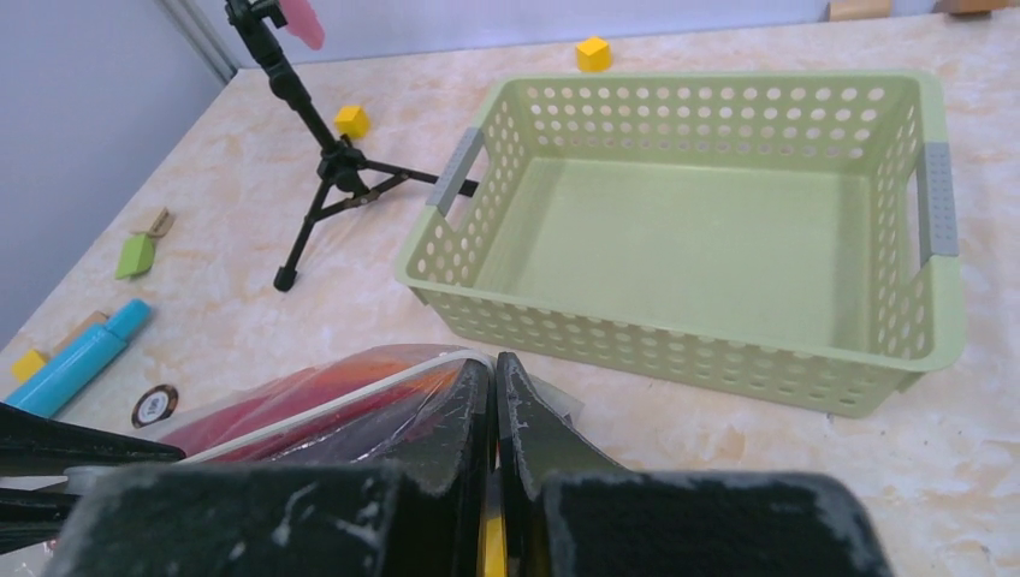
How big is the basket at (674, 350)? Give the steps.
True span ≈ 29.9 cm
Edge pixels: (403, 248), (956, 243)
Span in the image = √((956 - 403)² + (248 - 243)²) = 553 px
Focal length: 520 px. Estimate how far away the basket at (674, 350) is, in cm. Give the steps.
Distance from the camera = focal length × true span / span in the image = 520 × 29.9 / 553 = 28.1 cm
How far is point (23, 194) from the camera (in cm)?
56.6
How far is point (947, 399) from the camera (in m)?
0.285
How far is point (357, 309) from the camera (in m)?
0.430
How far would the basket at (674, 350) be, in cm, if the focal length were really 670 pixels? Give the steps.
Distance from the camera = focal length × true span / span in the image = 670 × 29.9 / 553 = 36.2 cm
